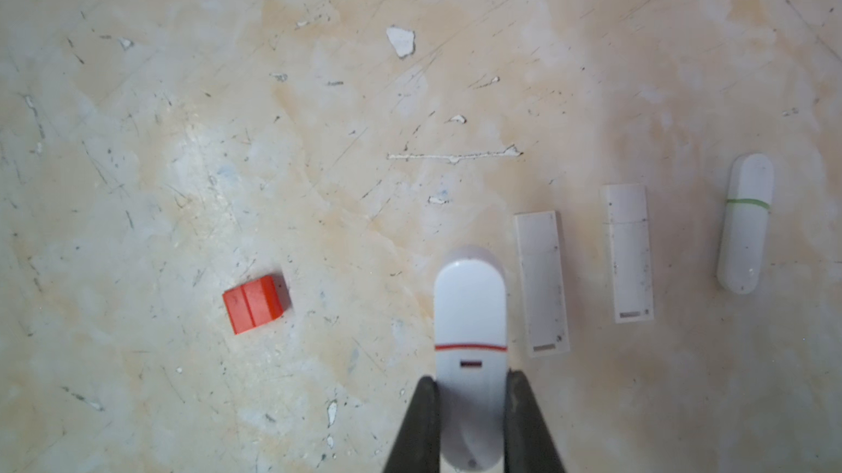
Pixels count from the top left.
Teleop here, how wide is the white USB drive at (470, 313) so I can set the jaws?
The white USB drive at (470, 313): about 1.8 cm.
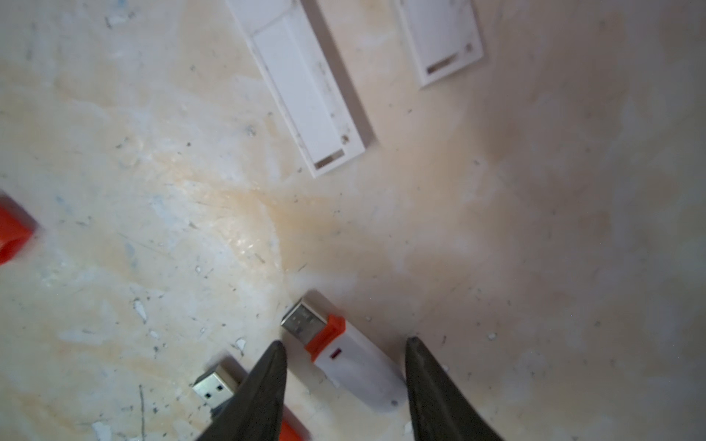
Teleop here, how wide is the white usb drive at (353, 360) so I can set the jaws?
The white usb drive at (353, 360): about 2.0 cm.
